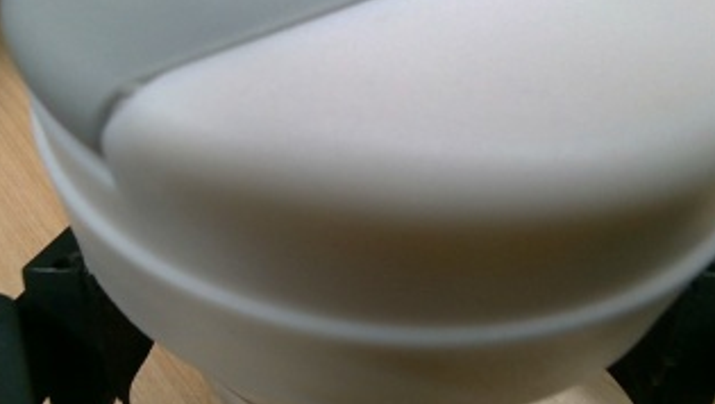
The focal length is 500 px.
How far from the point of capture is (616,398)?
0.145m

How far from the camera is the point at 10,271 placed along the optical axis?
16.1 cm

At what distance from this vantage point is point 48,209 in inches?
7.06

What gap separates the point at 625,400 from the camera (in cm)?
14.5

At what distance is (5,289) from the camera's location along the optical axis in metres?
0.156

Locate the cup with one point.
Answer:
(407, 173)

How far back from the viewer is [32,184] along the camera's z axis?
0.615ft

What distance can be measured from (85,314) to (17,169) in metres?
0.162

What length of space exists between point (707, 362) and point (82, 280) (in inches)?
3.60

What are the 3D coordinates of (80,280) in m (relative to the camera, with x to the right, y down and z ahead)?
(-0.040, 0.011, 0.068)

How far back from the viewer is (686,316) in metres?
0.074

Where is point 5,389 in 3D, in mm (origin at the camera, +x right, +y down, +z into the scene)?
(-38, 20, 51)

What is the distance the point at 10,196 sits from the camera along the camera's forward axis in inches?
7.21
